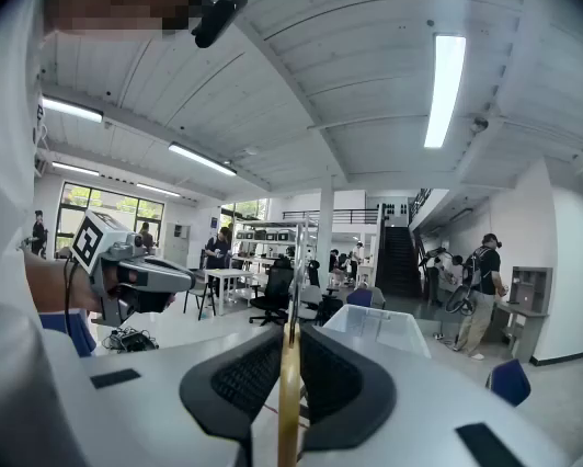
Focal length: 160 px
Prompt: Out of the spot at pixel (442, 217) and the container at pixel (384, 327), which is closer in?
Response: Of the spot at pixel (442, 217) and the container at pixel (384, 327), the one in front from the camera's view is the container at pixel (384, 327).

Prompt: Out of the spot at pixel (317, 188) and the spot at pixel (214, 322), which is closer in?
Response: Of the spot at pixel (317, 188) and the spot at pixel (214, 322), the one in front from the camera's view is the spot at pixel (214, 322).

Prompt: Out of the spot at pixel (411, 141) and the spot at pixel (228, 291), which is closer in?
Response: Of the spot at pixel (411, 141) and the spot at pixel (228, 291), the one in front from the camera's view is the spot at pixel (411, 141).

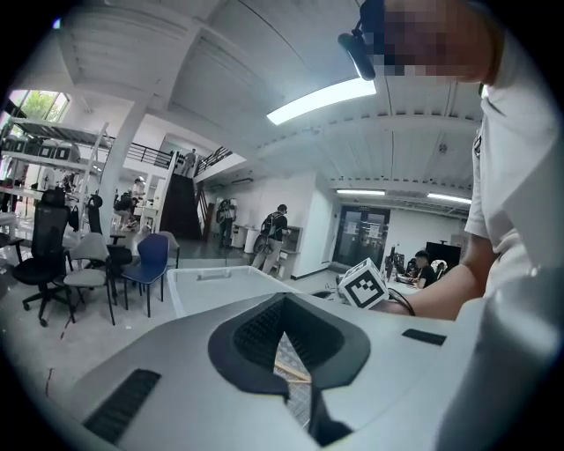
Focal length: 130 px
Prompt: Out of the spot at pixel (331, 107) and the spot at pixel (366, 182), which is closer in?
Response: Of the spot at pixel (331, 107) and the spot at pixel (366, 182), the one in front from the camera's view is the spot at pixel (331, 107).

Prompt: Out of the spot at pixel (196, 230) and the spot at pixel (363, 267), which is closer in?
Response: Of the spot at pixel (196, 230) and the spot at pixel (363, 267), the one in front from the camera's view is the spot at pixel (363, 267).

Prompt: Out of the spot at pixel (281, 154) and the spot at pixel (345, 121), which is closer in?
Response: Of the spot at pixel (281, 154) and the spot at pixel (345, 121), the one in front from the camera's view is the spot at pixel (345, 121).

